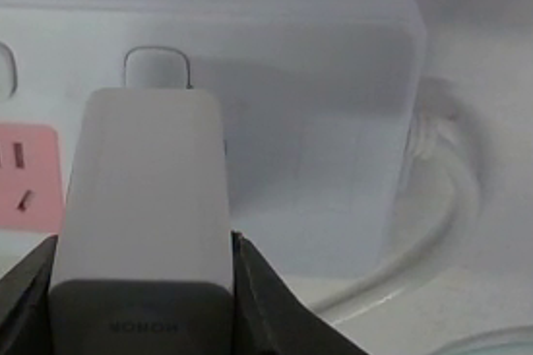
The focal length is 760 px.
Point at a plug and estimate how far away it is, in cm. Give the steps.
Position in the image: (144, 260)
Opposite edges: (51, 286), (231, 286)
Apparent size = 231 − 51 = 180 px
True size ≈ 2.7 cm
Distance from the camera = focal length × true size ÷ apparent size = 760 × 2.7 ÷ 180 = 11.4 cm
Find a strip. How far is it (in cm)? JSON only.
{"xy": [314, 68], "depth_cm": 17.4}
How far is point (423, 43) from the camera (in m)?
0.170
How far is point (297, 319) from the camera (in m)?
0.100
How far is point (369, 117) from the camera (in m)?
0.180
